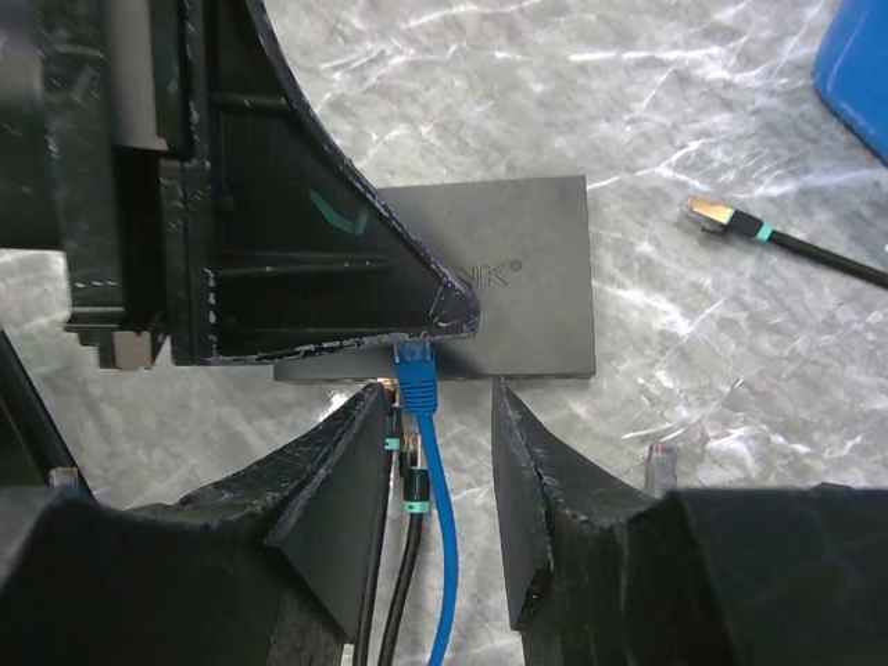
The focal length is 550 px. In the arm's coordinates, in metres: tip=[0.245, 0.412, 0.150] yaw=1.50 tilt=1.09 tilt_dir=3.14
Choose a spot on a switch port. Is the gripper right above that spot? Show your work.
Switch port: pixel (527, 369)
Going straight down, the gripper lands at: (483, 421)
Error right in the picture ≈ 0.023 m
Error up in the picture ≈ 0.023 m
Picture right, in the arm's axes = (cos(yaw), sin(yaw)) = (cos(1.50), sin(1.50)) = (0.071, 0.997)
Picture up, in the arm's axes = (-sin(yaw), cos(yaw)) = (-0.997, 0.071)
Move = error right · picture right + error up · picture up = 0.023 · (0.071, 0.997) + 0.023 · (-0.997, 0.071) = (-0.021, 0.025) m
Target = tip + move = (0.245, 0.412) + (-0.021, 0.025) = (0.224, 0.437) m
Length of the move = √((-0.021)² + 0.025²) = 0.033 m
Lined up (within 0.02 m)? 0.033 ≥ 0.02, so no
